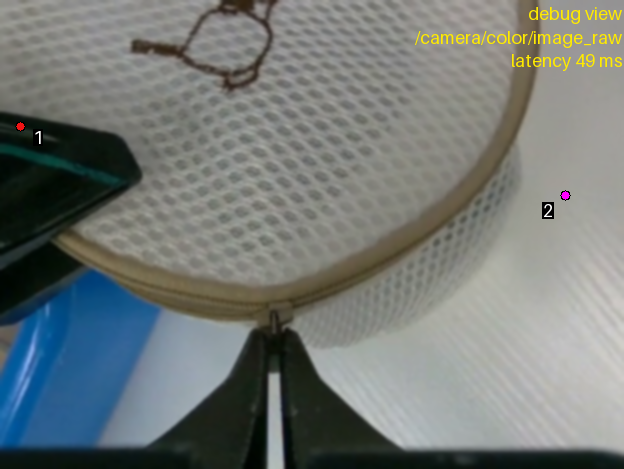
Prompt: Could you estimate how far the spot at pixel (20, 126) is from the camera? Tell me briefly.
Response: Around 0.134 meters.

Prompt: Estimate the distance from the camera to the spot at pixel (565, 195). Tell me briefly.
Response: Around 0.260 meters.

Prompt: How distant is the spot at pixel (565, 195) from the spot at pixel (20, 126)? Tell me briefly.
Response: ~0.220 meters

